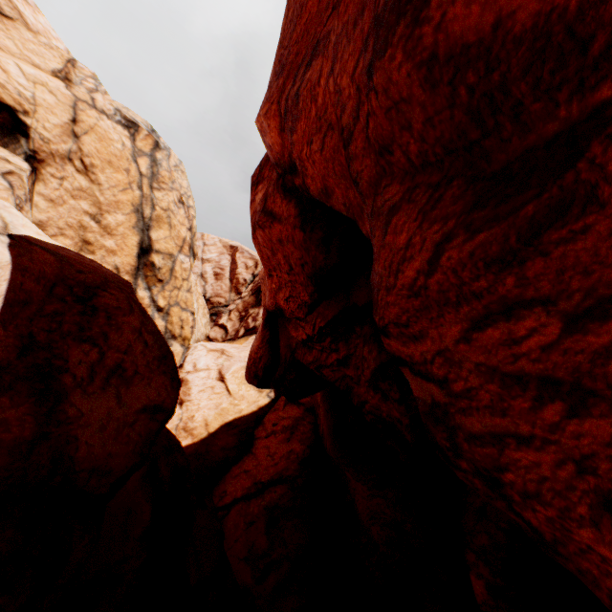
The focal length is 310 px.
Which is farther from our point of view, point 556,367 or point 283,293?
point 283,293

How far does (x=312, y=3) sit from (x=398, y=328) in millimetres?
3917

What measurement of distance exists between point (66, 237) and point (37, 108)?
5.49m

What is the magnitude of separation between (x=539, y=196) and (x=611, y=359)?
99 centimetres

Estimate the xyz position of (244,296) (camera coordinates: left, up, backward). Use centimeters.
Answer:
(591, 87, -2931)

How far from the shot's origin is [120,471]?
14.4 ft

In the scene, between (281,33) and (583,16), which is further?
(281,33)

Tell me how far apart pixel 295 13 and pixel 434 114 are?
322 cm

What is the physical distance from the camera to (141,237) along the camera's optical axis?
18.7 metres

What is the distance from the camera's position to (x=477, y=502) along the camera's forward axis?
9625mm

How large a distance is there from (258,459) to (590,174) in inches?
727

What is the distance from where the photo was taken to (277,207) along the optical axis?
557cm

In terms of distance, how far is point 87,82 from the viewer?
17031 millimetres

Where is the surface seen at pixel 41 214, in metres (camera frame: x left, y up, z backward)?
(11.65, 4.02, -13.48)

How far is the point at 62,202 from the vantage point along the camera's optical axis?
47.2 feet

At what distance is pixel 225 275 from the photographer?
39312 millimetres

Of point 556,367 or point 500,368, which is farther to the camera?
point 500,368

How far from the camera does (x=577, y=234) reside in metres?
1.68

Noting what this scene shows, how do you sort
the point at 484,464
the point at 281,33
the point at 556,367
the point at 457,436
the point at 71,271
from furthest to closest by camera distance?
the point at 281,33 → the point at 71,271 → the point at 457,436 → the point at 484,464 → the point at 556,367

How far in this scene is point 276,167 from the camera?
5.30 meters

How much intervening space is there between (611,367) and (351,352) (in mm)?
5694

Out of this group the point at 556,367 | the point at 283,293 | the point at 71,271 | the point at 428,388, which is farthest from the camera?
the point at 283,293

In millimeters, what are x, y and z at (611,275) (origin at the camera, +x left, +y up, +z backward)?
(-1602, 158, -1604)
